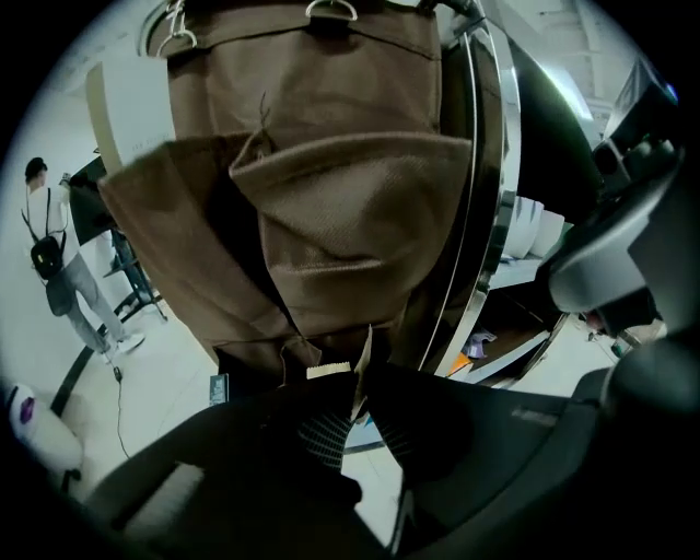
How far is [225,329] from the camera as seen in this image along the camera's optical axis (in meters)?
0.11

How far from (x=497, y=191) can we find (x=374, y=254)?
0.321 feet

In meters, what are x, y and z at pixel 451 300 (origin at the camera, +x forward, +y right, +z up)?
(0.132, 0.087, -0.017)

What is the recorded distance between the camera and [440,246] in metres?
0.08

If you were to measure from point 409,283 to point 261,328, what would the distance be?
121mm

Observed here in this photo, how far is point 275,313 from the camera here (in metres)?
0.11

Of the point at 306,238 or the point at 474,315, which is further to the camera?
the point at 474,315

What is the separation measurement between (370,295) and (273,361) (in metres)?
0.16

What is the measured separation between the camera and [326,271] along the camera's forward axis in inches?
2.93

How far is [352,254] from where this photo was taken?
0.07m

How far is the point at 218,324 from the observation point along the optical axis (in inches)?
4.17

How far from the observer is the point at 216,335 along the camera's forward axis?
0.408 feet

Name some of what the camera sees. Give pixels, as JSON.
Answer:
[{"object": "thin pale card", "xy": [363, 361]}]

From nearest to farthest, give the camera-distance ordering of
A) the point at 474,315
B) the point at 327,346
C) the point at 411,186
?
the point at 411,186 < the point at 474,315 < the point at 327,346

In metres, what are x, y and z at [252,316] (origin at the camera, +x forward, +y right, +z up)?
(0.105, -0.071, -0.025)

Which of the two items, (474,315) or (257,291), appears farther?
(474,315)

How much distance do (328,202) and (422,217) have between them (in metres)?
0.04

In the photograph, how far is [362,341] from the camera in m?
0.20
